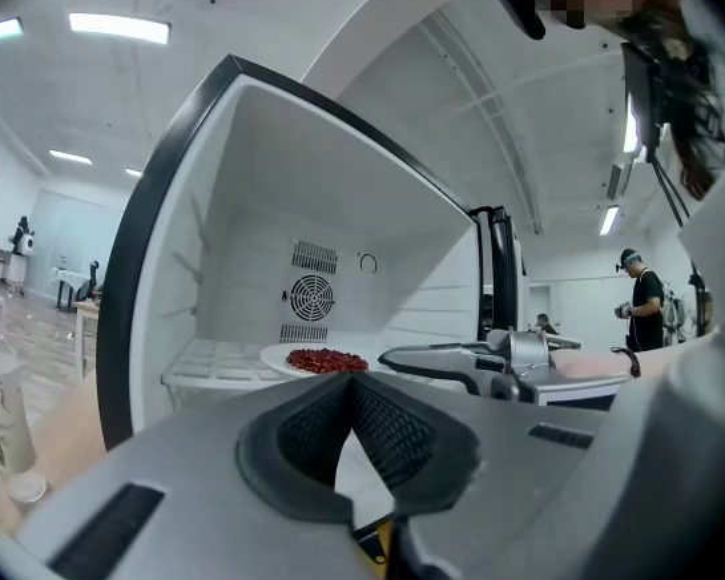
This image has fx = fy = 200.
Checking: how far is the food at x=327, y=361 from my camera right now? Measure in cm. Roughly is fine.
Somewhere near 19 cm.
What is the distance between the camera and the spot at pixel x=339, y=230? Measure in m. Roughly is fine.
0.37 m from the camera.
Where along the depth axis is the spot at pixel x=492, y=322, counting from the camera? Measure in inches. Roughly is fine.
Roughly 11 in from the viewpoint.
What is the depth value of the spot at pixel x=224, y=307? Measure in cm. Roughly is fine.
It's roughly 26 cm from the lens.
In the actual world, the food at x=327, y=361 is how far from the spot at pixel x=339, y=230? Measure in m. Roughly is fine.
They're about 0.26 m apart.
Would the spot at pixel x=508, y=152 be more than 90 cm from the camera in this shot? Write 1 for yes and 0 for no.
1
